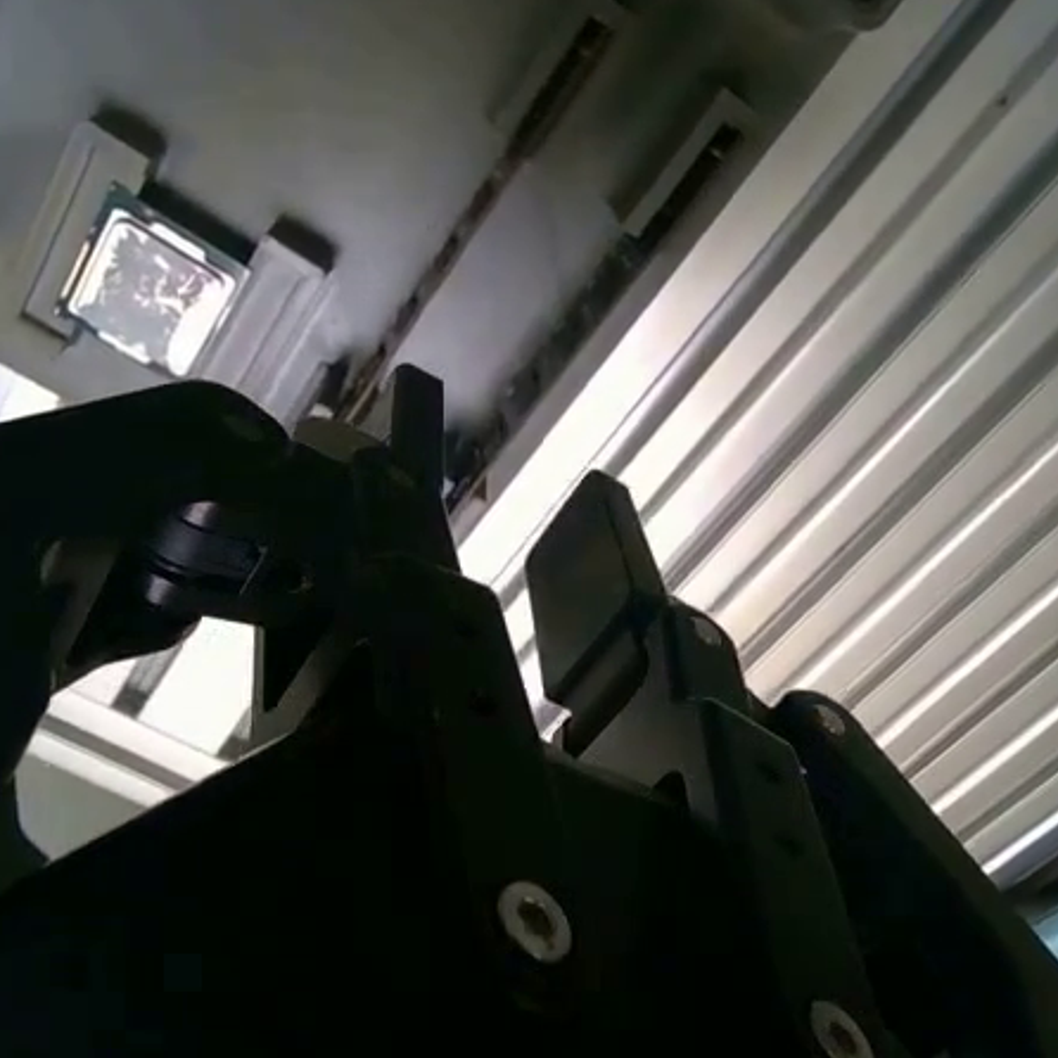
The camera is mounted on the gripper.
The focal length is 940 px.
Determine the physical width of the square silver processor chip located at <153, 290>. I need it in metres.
About 0.035 metres
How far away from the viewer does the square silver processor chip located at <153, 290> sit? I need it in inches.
About 8.9 inches
